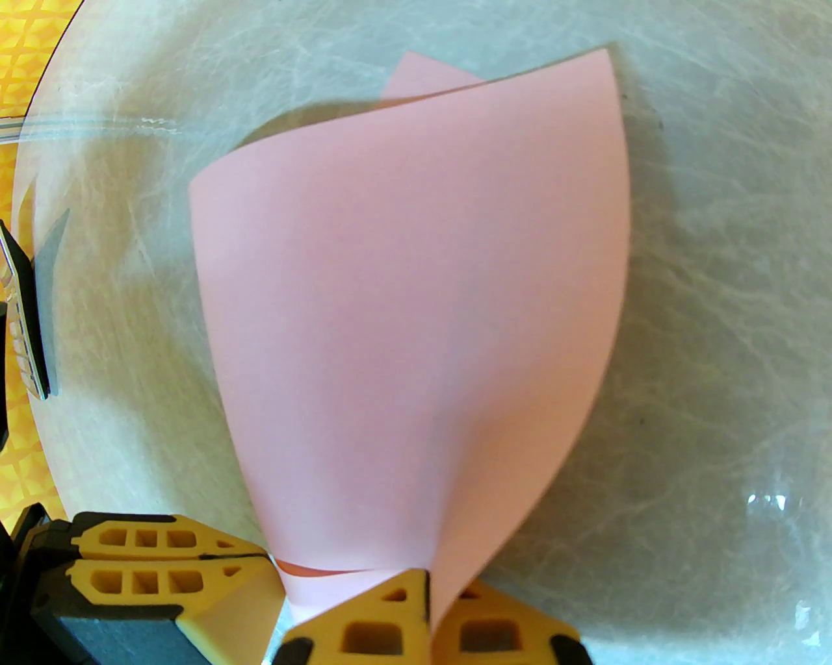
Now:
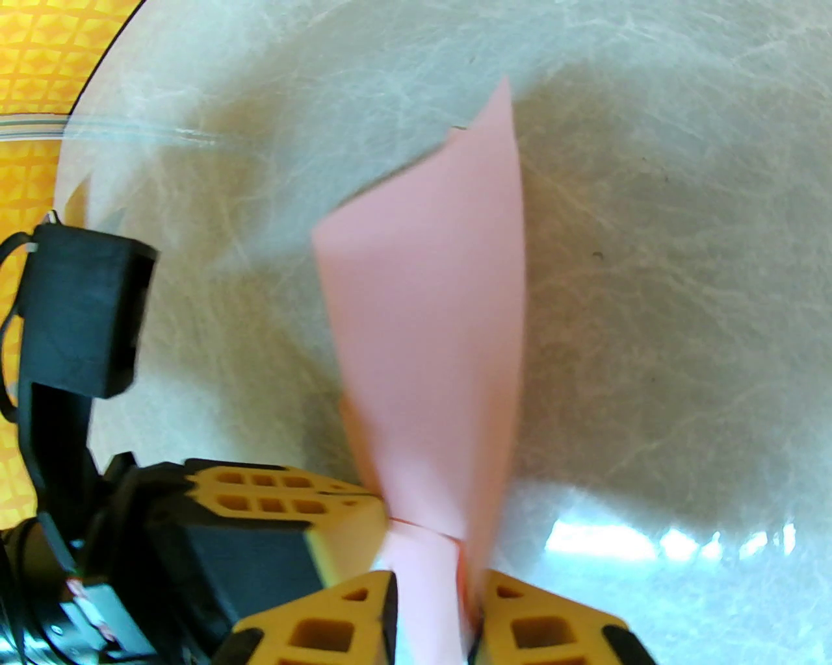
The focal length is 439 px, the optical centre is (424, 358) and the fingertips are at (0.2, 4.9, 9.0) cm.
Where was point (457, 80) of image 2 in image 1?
[364, 17]
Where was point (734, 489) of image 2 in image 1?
[745, 557]
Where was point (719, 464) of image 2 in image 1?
[729, 527]
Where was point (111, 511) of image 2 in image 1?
[11, 582]
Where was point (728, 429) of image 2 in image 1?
[744, 485]
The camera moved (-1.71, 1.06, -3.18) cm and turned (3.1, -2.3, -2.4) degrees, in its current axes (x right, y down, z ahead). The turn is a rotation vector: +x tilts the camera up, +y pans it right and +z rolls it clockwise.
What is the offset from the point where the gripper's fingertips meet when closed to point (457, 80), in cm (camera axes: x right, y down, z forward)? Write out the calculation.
Same point in image 1: (364, 17)
Lens distortion: too large to triangulate
Estimated depth ≈ 10.8 cm
Right of the camera ≈ 1.0 cm
Down from the camera ≈ -8.2 cm
Offset = (right, down, depth) − fingertips = (1.0, -8.2, 10.8) − (0.2, 4.9, 9.0) = (0.8, -13.1, 1.8) cm
Is that point where the fingertips would close? no
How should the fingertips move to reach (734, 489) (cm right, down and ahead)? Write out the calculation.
Same point in image 1: (745, 557)
Lens distortion: too large to triangulate
Estimated depth ≈ 8.7 cm
Right of the camera ≈ 8.0 cm
Down from the camera ≈ 3.4 cm
Offset = (right, down, depth) − fingertips = (8.0, 3.4, 8.7) − (0.2, 4.9, 9.0) = (7.8, -1.5, -0.3) cm
Is that point where the fingertips would close? no
